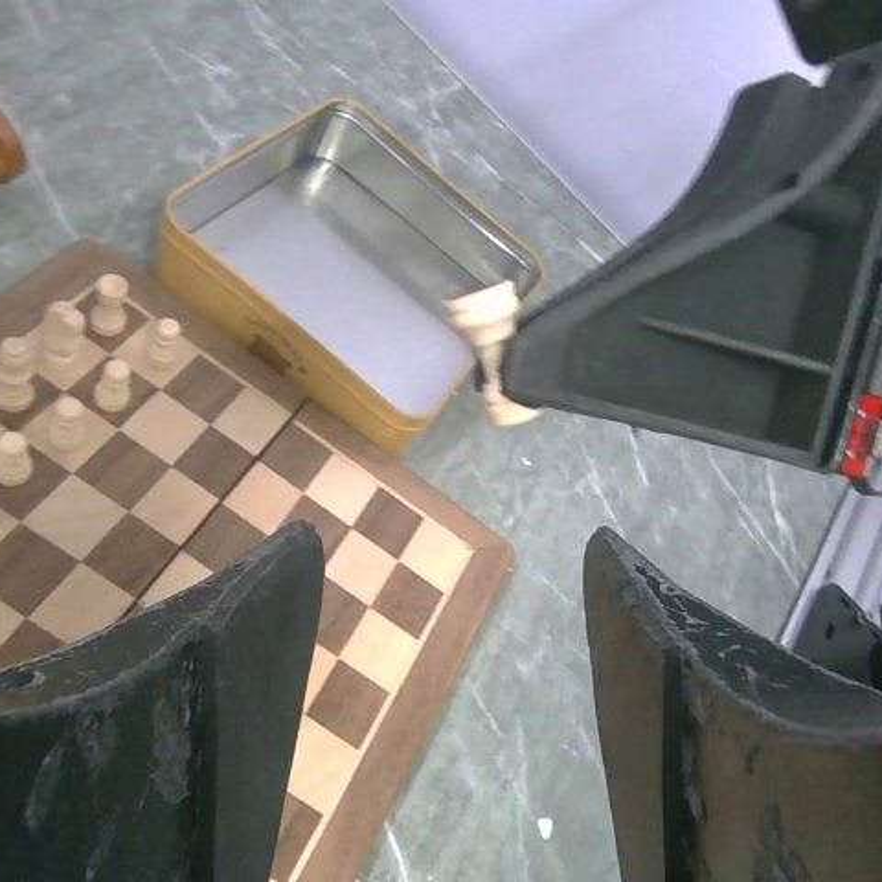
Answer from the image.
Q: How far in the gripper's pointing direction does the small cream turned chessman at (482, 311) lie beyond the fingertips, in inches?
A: 2.0 inches.
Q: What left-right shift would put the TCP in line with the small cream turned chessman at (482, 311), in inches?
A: 0.2 inches right.
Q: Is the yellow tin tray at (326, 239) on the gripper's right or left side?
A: Left.
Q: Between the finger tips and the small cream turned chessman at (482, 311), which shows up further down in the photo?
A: The finger tips.
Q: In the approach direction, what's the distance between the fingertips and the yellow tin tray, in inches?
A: 14.1 inches.
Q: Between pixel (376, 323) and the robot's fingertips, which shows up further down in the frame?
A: The robot's fingertips.
